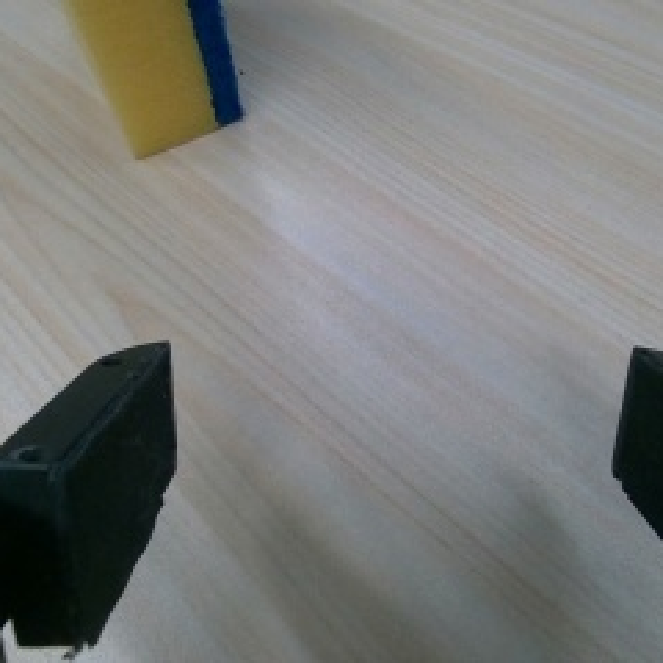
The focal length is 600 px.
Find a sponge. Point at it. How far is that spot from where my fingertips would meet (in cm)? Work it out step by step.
Where the fingertips would meet: pixel (383, 366), depth: about 11.2 cm
Sponge: pixel (158, 70), depth: about 14.9 cm
Ahead = object depth - fingertip depth = 14.9 - 11.2 = 3.7 cm
Right of the fingertips: about -5.3 cm
Down from the fingertips: about -7.1 cm
Straight-line distance = sqrt(ahead^2 + right^2 + down^2) = sqrt(3.7^2 + (-5.3)^2 + (-7.1)^2) = 9.6 cm
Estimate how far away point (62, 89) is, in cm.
18.1
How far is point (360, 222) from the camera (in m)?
0.152
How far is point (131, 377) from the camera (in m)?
0.081
